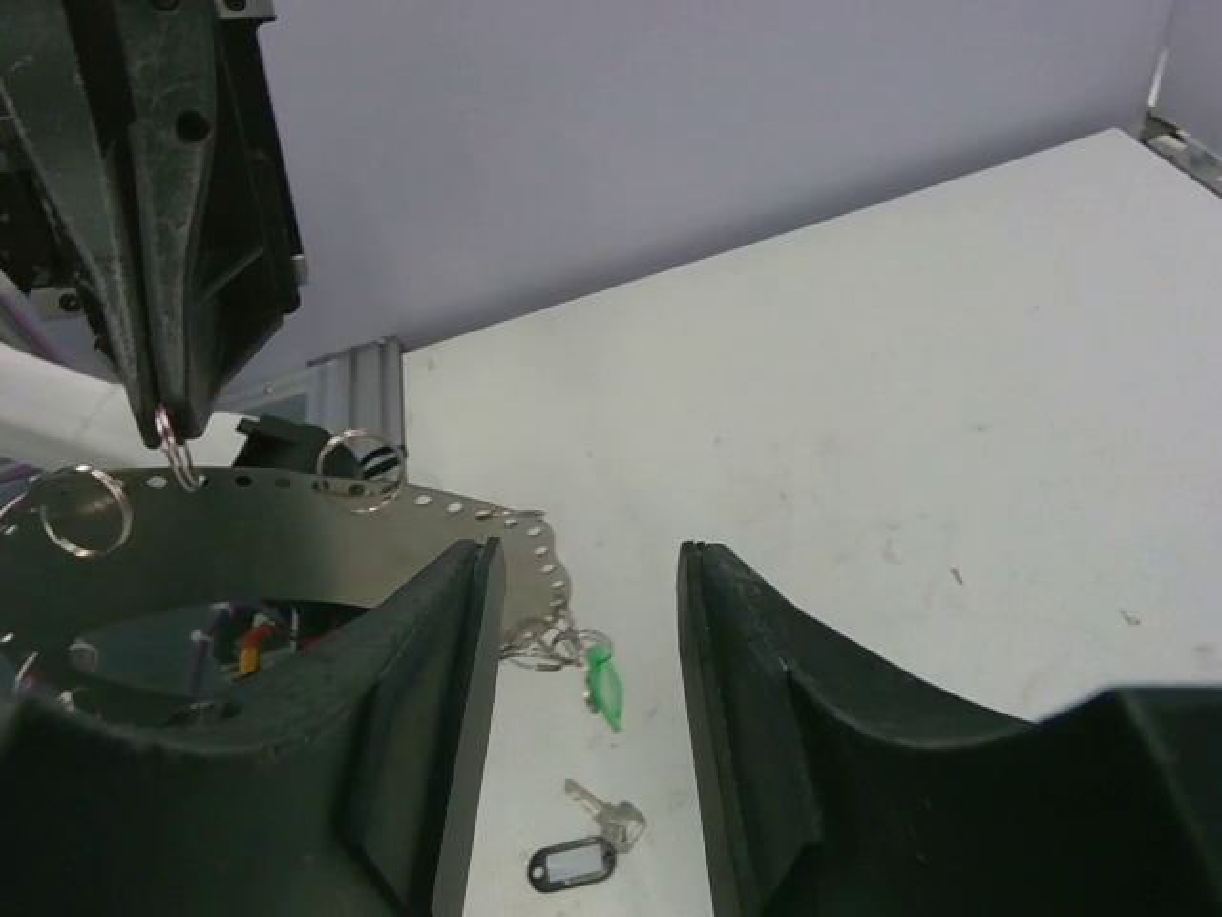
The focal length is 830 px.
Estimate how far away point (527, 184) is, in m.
0.708
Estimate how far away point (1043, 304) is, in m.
0.638
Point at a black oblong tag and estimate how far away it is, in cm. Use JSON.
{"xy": [569, 868], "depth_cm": 43.6}
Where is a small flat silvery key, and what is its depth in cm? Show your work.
Position in the image: (613, 816)
Edge pixels: (578, 781), (637, 841)
Size in the image = √((637 − 578)² + (841 − 781)²) = 84 px
Real size ≈ 4.6 cm
Distance from the camera = focal length × real size ÷ size in the image = 830 × 4.6 ÷ 84 = 45.5 cm
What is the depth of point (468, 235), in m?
0.730
